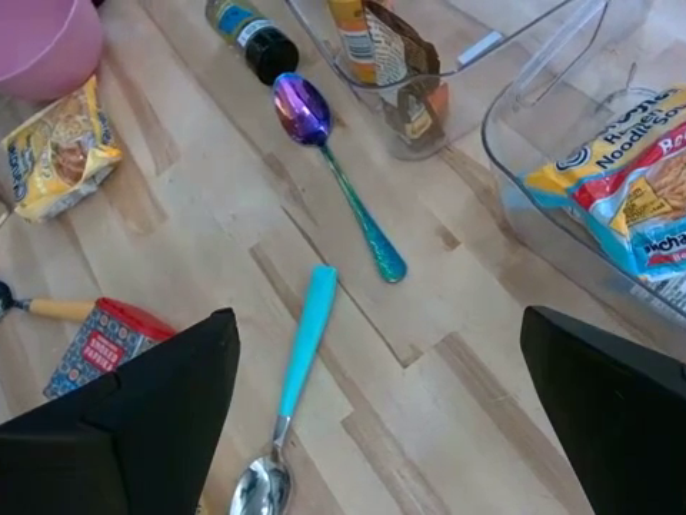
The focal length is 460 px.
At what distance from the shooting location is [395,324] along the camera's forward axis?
0.330 meters

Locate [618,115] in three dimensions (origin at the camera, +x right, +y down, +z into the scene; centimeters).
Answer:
(19.7, -10.2, 32.9)

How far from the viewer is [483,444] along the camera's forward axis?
0.950 ft

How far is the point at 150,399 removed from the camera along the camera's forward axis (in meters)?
0.068

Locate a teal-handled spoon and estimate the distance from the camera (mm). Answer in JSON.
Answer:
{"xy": [297, 375], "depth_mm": 330}

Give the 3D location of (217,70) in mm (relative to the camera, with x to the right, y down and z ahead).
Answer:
(-124, -186, 464)

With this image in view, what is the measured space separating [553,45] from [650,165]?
0.083m

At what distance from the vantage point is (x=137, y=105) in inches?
19.00

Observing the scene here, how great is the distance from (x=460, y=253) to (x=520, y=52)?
17.5 cm

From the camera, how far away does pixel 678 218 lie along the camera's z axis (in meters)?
0.242

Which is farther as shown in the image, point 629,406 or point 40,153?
point 40,153

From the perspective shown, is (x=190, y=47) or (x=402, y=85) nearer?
(x=402, y=85)

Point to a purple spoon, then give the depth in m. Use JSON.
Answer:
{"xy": [322, 143], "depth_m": 0.396}

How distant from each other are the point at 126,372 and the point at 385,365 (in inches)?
10.34

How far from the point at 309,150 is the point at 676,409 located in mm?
358

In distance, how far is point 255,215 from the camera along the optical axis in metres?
0.395

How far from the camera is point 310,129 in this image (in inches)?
15.15

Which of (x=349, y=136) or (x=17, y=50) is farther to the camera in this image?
(x=17, y=50)

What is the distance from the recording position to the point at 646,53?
0.337 meters
